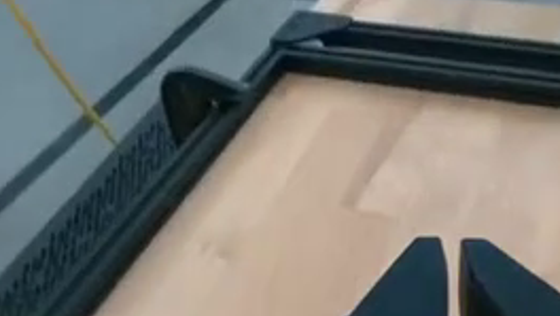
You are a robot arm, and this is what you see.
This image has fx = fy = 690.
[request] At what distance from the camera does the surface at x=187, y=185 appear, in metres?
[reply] 0.524m or so.
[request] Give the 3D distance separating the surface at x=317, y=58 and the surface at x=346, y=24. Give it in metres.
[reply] Just about 0.059m.
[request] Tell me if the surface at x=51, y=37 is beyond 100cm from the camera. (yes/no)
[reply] Yes.
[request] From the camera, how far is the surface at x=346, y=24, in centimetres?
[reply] It's roughly 65.4cm from the lens.
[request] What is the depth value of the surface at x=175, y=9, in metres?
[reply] Somewhere near 2.748m.
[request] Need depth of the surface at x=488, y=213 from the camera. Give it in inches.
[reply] Somewhere near 18.1in.
